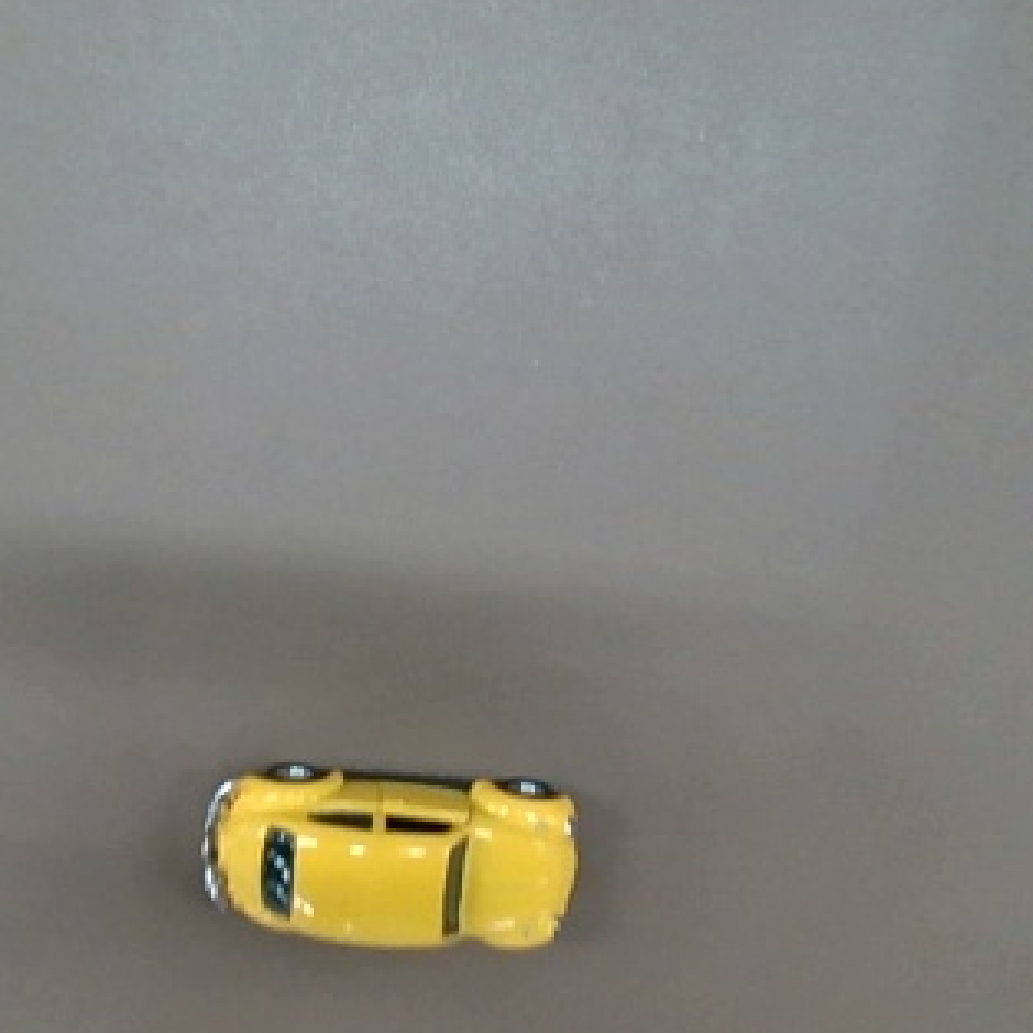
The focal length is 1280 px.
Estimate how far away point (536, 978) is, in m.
0.40
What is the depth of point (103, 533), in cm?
36.7
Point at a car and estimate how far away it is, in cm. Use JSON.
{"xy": [318, 849], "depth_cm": 35.8}
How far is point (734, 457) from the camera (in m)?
0.36
